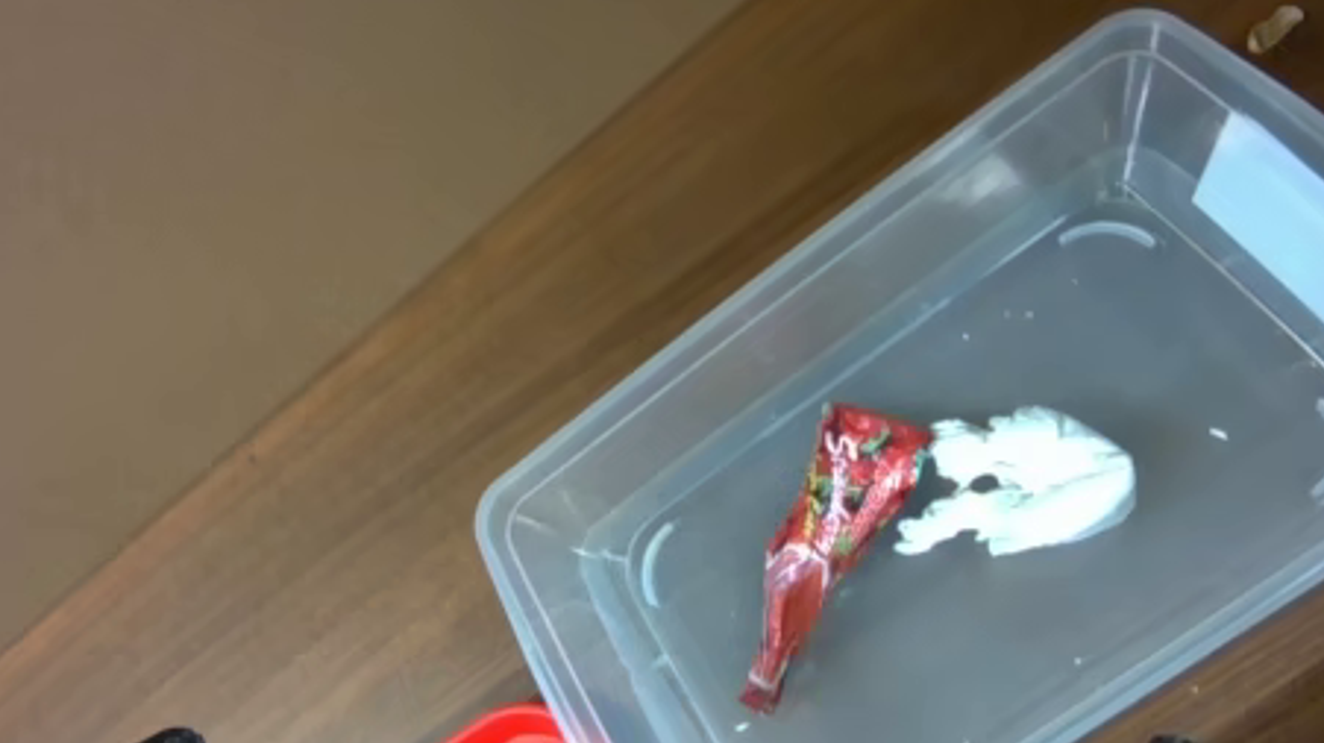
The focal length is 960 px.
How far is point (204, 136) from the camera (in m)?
0.408
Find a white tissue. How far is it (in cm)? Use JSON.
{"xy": [1064, 471], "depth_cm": 36.5}
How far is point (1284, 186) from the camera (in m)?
0.326
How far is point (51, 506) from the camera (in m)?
0.523
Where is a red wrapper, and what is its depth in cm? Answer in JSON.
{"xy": [873, 447], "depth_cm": 40.4}
